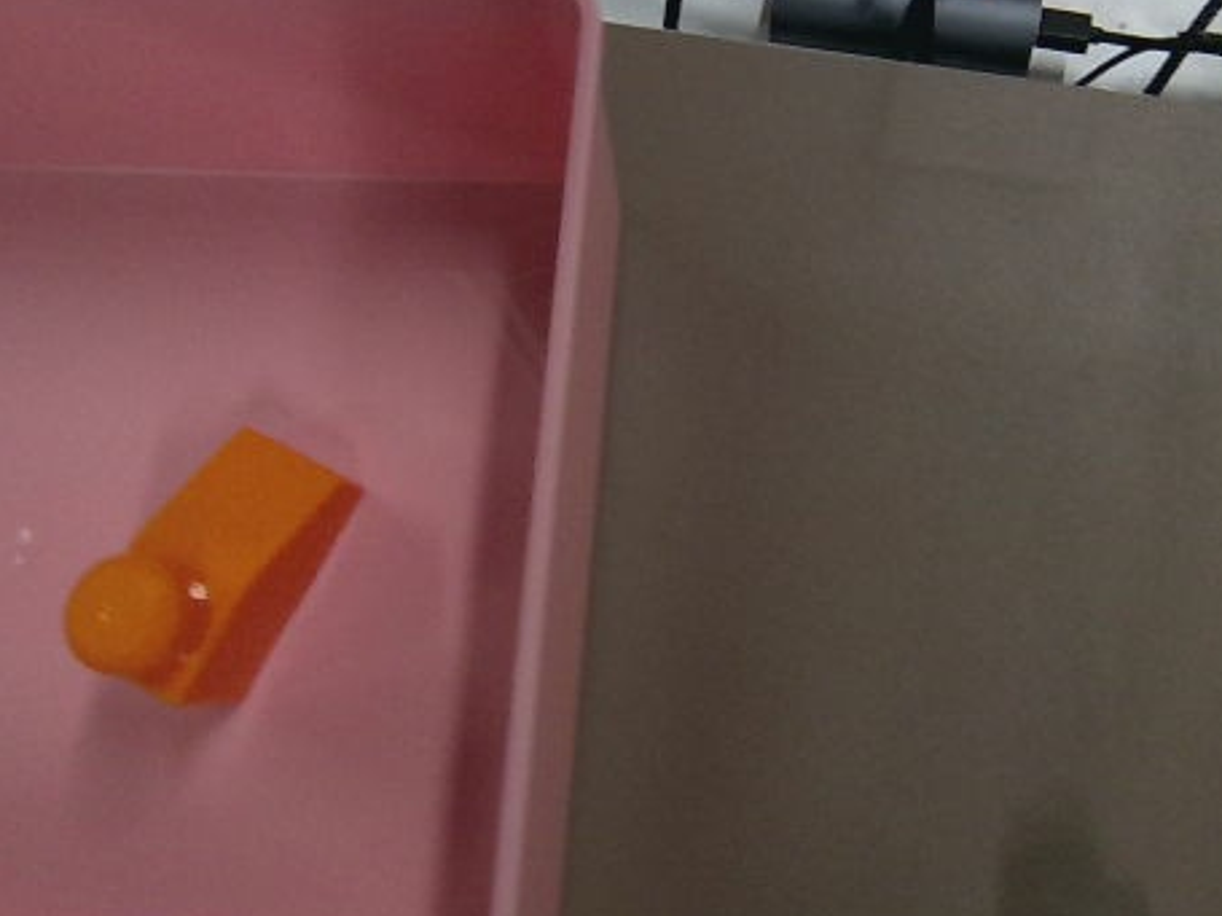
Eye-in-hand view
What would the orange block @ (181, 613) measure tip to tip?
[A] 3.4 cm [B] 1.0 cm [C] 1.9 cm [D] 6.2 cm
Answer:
[D]
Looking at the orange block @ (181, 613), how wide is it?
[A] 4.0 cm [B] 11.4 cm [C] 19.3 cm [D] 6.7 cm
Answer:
[A]
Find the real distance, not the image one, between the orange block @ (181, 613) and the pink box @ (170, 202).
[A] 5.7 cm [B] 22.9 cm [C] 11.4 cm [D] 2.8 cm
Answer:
[C]
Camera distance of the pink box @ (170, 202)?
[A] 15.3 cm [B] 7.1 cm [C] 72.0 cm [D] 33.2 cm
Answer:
[D]
